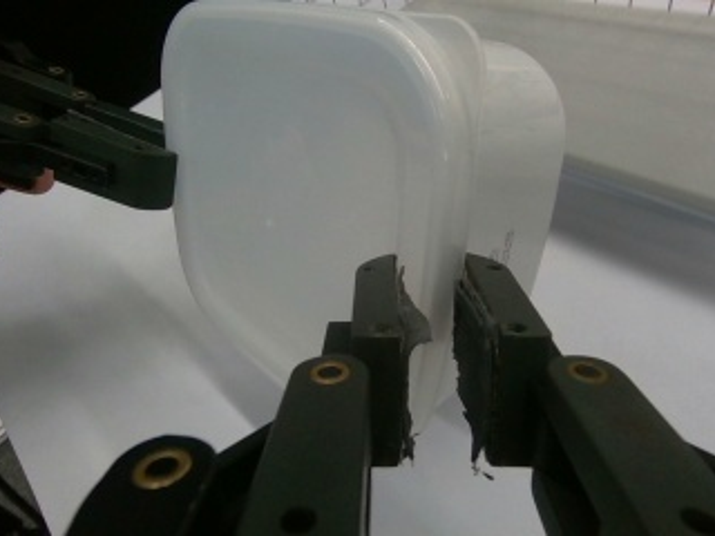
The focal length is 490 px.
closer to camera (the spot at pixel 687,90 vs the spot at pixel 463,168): the spot at pixel 463,168
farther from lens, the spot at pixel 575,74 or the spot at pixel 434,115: the spot at pixel 575,74
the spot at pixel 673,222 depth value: 22.9 cm
